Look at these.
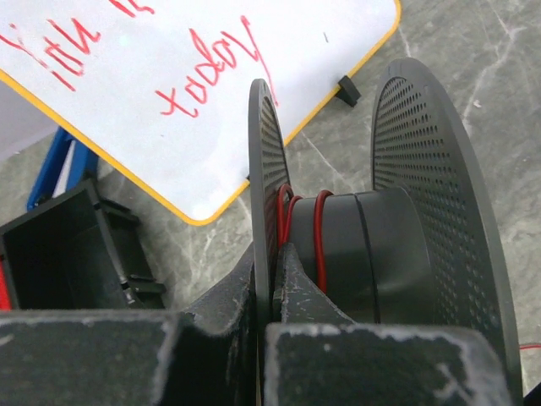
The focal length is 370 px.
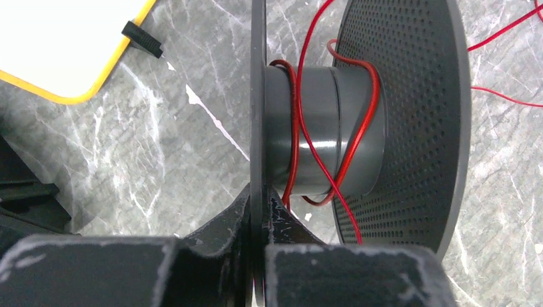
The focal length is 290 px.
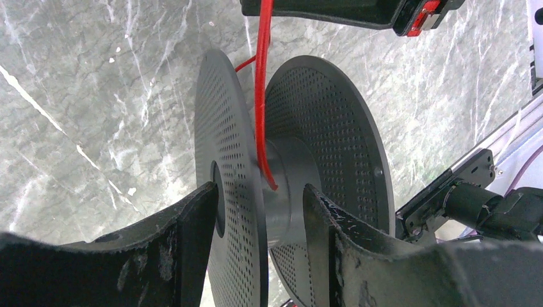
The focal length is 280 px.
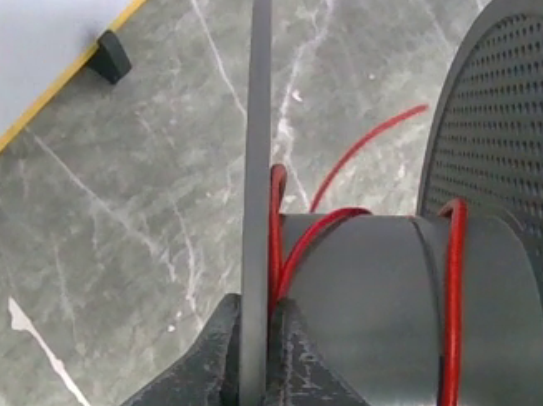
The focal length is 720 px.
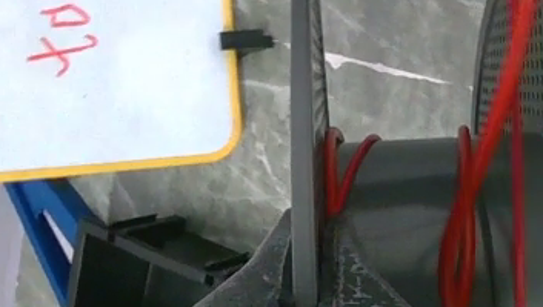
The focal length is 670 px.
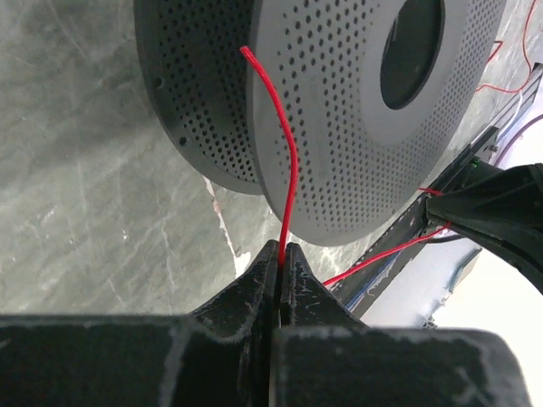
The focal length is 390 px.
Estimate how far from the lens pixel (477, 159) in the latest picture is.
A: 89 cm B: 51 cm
B
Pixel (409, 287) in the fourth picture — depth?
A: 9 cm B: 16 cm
B
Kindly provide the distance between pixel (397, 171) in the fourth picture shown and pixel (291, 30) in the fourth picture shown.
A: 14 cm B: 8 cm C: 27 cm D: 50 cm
A
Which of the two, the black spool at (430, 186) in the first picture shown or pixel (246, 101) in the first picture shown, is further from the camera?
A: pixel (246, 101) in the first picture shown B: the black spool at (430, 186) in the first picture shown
A
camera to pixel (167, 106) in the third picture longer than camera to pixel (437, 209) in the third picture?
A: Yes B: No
B
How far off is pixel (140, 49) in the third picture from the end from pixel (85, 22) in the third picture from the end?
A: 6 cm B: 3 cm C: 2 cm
A
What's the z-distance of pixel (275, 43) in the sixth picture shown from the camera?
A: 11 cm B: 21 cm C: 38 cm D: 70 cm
A
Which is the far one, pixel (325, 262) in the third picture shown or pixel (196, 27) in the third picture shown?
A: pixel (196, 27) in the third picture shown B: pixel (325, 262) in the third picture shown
A
